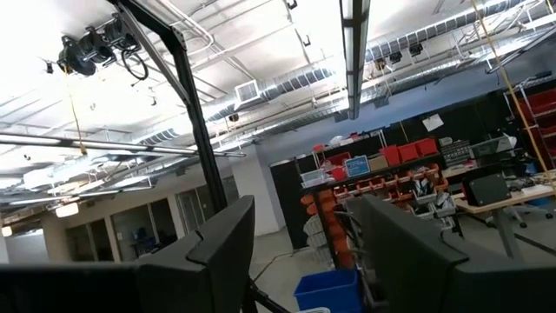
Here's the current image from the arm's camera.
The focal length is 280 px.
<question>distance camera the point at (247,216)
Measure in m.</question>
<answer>Depth: 0.086 meters.</answer>
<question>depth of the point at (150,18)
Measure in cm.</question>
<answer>The depth is 75.8 centimeters.</answer>
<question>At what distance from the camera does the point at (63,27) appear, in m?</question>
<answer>Maybe 2.392 meters.</answer>
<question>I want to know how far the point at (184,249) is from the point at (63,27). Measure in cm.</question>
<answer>~318.1 centimeters</answer>
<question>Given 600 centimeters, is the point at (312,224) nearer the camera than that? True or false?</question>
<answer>True</answer>
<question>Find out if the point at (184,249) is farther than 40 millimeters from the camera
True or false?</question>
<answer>True</answer>
